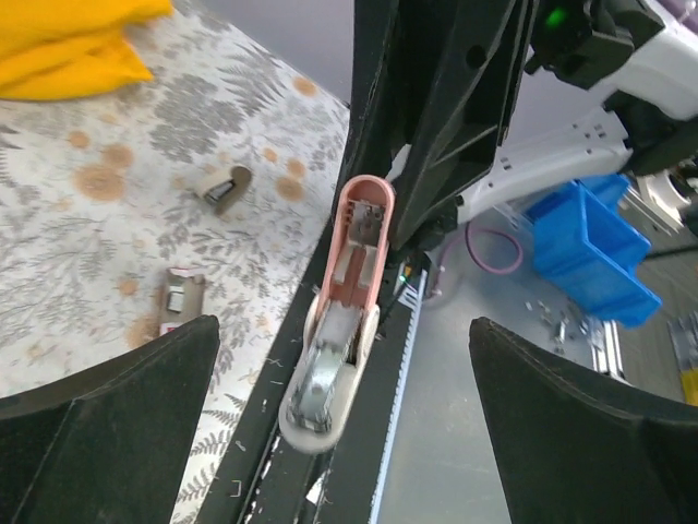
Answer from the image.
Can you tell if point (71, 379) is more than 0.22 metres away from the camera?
No.
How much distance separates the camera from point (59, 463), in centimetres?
Maybe 7 centimetres.
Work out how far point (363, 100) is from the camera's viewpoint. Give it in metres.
I'd say 0.19 metres.
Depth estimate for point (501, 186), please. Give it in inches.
It's roughly 18 inches from the lens.
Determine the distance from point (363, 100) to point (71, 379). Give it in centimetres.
Somewhere around 15 centimetres.
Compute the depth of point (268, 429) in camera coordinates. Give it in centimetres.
42 centimetres from the camera.
